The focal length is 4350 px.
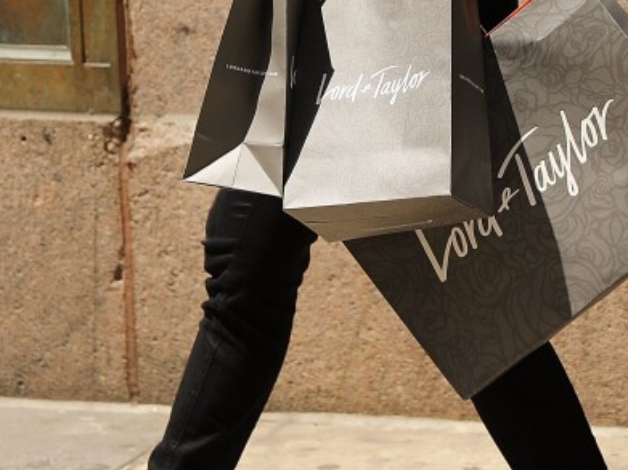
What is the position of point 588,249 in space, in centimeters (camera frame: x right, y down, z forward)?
(40, 2, 632)

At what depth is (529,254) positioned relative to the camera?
6.38 meters

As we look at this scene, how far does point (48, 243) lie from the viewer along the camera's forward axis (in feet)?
33.8

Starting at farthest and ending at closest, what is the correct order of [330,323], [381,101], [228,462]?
[330,323]
[228,462]
[381,101]

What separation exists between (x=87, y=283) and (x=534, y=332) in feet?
13.0

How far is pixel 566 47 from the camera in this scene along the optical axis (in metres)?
6.35

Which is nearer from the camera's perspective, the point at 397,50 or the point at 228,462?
the point at 397,50

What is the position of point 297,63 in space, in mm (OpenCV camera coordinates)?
(-24, -255, 6451)

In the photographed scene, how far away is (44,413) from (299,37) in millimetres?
3986

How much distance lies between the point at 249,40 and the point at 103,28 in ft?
12.1

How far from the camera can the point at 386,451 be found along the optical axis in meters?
9.49

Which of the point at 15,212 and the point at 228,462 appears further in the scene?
the point at 15,212

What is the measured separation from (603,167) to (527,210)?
0.47 ft

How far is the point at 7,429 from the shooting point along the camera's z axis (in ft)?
33.2

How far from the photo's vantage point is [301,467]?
30.6 ft

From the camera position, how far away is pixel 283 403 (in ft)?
33.1

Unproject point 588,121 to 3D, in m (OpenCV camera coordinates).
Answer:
(0.40, -0.17, 6.34)

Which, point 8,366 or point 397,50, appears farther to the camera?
point 8,366

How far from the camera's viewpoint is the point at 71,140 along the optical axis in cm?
1021

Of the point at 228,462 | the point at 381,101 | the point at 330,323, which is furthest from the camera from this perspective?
the point at 330,323

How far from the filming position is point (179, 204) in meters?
10.0

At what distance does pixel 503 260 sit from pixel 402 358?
3.40 m

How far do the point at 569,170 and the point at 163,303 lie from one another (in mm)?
3880
